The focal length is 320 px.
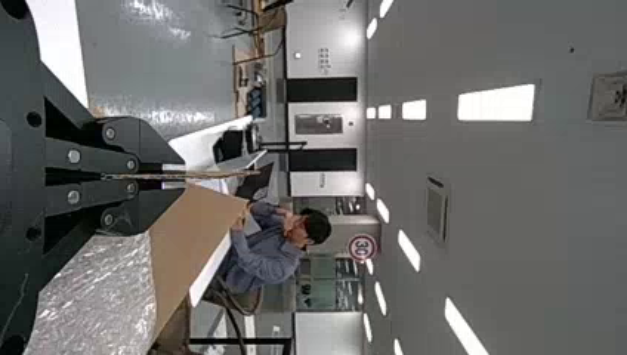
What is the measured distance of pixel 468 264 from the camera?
3.377 metres

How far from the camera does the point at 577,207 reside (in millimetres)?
1945

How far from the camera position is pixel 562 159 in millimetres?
2049

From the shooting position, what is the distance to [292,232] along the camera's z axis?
5.912 ft

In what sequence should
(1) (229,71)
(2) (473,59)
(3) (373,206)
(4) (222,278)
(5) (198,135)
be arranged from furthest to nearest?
(3) (373,206) → (1) (229,71) → (2) (473,59) → (4) (222,278) → (5) (198,135)

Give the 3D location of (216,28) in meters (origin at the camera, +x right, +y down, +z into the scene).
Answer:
(-1.119, -1.690, 3.656)

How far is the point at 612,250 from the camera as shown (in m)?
1.723

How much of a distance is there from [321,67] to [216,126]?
902.6 cm

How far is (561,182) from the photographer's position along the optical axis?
2.064 meters

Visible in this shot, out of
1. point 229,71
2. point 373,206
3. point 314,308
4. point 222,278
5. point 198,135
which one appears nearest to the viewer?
point 198,135

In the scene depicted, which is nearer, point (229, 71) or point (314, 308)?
point (229, 71)

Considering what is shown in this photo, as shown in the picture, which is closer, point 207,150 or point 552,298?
point 207,150

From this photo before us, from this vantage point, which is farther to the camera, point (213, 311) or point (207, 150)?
point (213, 311)

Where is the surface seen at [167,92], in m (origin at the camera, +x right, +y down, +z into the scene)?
(-1.153, -0.659, 2.512)

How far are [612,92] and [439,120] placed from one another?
2406 millimetres

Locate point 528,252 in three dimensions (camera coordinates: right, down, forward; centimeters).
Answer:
(162.8, 58.1, 241.0)

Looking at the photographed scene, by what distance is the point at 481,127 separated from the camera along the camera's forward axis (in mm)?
3064

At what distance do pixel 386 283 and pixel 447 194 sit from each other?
4.091m

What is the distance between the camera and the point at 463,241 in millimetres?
3466

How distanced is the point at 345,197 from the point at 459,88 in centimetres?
728.1

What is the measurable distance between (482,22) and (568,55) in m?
1.223

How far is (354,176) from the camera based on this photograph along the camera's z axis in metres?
10.406

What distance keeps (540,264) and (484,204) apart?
834 millimetres
